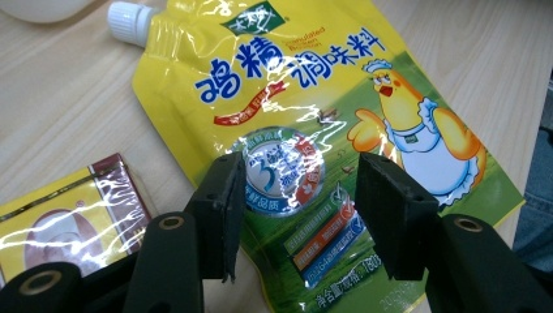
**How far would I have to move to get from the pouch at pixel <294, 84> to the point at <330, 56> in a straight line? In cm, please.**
2.7 cm

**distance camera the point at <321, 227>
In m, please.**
0.115 m

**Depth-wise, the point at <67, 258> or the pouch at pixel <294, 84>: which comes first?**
The point at <67, 258>

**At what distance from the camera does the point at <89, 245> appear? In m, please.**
0.098 m

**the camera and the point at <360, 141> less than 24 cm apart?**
Yes

